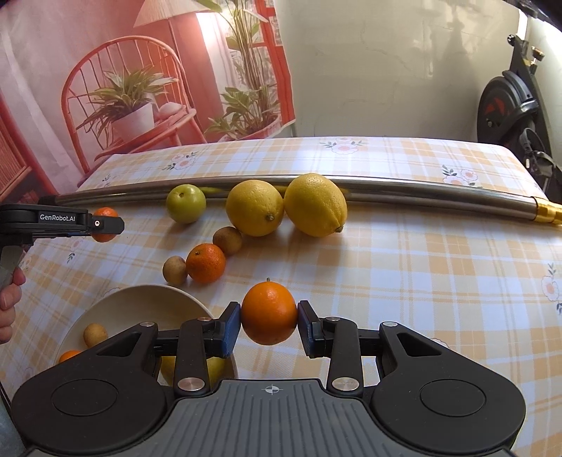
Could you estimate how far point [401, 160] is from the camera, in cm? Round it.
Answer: approx. 32cm
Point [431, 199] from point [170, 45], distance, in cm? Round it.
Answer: approx. 84cm
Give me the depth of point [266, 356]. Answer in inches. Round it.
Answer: approx. 7in
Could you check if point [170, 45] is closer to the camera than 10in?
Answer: no
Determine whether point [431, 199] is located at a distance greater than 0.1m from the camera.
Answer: yes
